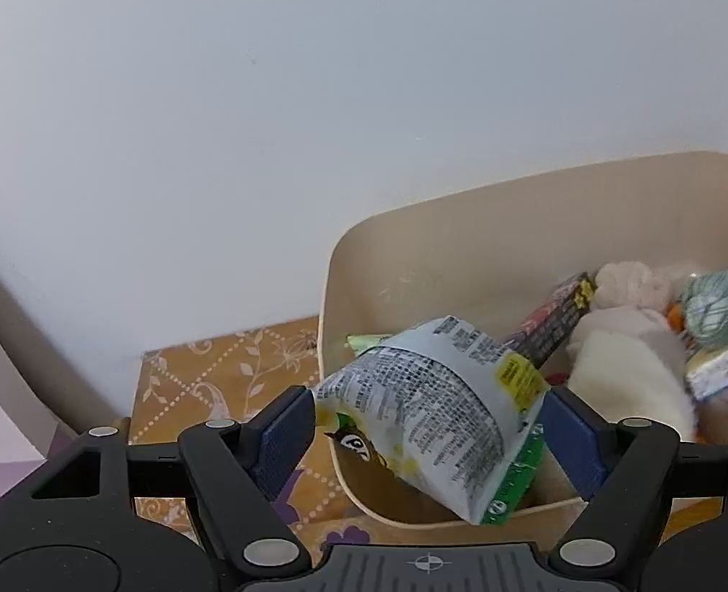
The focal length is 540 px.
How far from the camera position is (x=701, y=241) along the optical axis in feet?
1.111

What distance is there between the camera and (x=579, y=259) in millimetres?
360

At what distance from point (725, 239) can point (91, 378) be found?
1.857 ft

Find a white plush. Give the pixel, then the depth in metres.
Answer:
[625,381], 0.232 metres

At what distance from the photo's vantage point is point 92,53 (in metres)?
0.275

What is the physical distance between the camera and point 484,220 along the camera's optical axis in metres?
0.334

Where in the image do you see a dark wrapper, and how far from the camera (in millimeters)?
(557, 316), 309 millimeters

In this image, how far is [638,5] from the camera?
277 millimetres

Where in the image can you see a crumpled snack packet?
[431, 394]

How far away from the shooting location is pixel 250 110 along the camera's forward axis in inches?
12.59

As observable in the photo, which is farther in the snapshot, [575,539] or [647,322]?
[647,322]

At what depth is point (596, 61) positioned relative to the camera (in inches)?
12.06

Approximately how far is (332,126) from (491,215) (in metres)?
0.118

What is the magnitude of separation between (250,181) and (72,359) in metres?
0.266

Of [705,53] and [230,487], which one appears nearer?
[230,487]

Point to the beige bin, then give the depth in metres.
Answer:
[503,223], 0.336 metres

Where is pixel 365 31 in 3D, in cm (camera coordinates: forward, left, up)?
(29.2, 0.3, 15.7)

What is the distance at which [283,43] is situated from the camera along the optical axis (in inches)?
11.55

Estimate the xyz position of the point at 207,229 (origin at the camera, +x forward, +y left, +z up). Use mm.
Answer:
(375, 114, 47)

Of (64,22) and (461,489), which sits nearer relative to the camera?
(461,489)

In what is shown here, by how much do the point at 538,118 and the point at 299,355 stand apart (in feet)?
0.817
